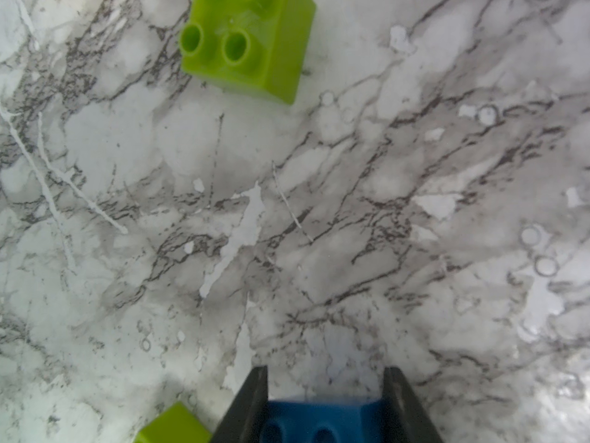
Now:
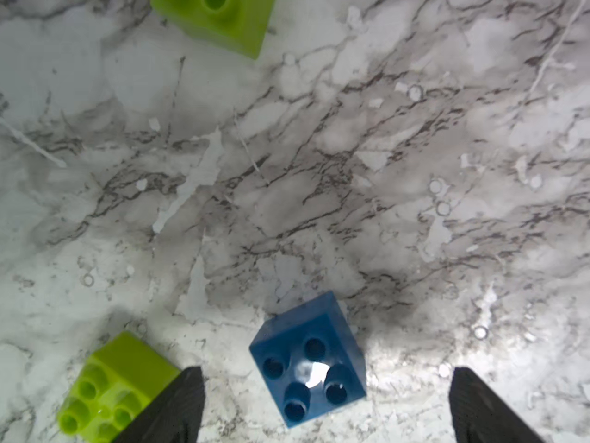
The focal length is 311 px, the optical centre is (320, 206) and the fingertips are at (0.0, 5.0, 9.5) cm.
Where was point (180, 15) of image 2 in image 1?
[208, 73]
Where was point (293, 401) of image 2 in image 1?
out of view
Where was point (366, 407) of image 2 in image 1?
out of view
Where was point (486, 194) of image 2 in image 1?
out of view
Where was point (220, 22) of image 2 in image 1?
[245, 72]
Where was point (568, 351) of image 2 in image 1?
out of view
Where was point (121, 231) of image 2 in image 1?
[172, 295]
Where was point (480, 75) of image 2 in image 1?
[585, 78]
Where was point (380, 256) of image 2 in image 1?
[456, 330]
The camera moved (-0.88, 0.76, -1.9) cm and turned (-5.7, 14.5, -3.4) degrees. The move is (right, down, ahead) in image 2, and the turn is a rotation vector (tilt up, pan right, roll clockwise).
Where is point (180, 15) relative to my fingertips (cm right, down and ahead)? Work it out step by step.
Same point in image 1: (208, 73)
Lens distortion: small
Without the rotation = (208, 73) rotated by (5.7, -14.5, 3.4) degrees = (109, 2)
Disparity in x = 109 − 180 = -71 px
Pixels from centre = 109 − 320 = -211 px
Depth = (focal length × move right − pixels from centre × move ahead) / disparity = (311 × (-0.88) − (-211) × (-1.9)) / (-71) = (-273.68 − 400.9) / (-71) = -674.58 / (-71) = 9.5 cm
Right of the camera ≈ -4.3 cm
Down from the camera ≈ -5.5 cm
Offset = (right, down, depth) − fingertips = (-4.3, -5.5, 9.5) − (0.0, 5.0, 9.5) = (-4.3, -10.5, 0.0) cm
Between the fingers? no
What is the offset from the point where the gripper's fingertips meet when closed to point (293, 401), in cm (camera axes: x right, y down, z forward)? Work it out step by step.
Same point in image 1: out of view, so can't triangulate
Depth ≈ 10.2 cm
Right of the camera ≈ -0.9 cm
Down from the camera ≈ 6.0 cm
Offset = (right, down, depth) − fingertips = (-0.9, 6.0, 10.2) − (0.0, 5.0, 9.5) = (-0.9, 1.0, 0.7) cm
Between the fingers? maybe
